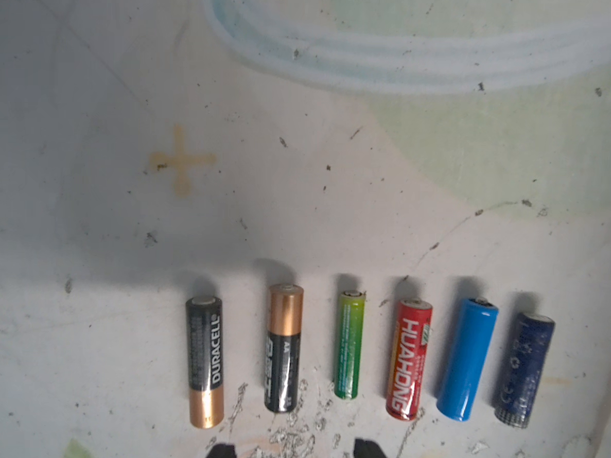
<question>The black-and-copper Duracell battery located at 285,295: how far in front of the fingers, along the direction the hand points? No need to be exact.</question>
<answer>Around 0.05 metres.</answer>
